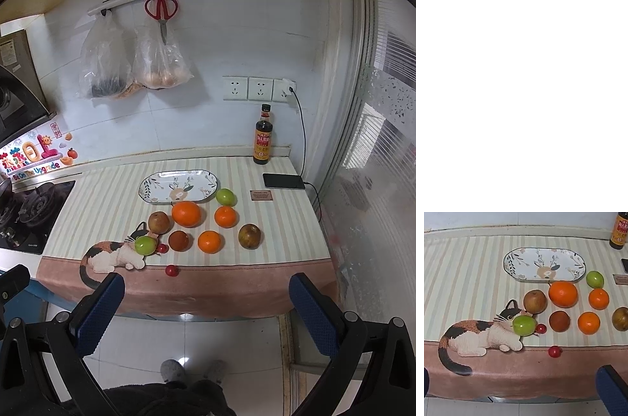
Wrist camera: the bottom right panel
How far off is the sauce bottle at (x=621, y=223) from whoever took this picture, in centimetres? That's 64.2 cm.
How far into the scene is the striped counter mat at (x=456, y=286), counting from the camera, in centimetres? 65.8 cm or so.
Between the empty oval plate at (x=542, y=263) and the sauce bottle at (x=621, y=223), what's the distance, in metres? Looks like 0.355 m.
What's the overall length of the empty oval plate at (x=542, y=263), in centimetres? It measures roughly 28.6 cm.
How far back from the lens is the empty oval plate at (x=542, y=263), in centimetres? 69.1 cm or so.
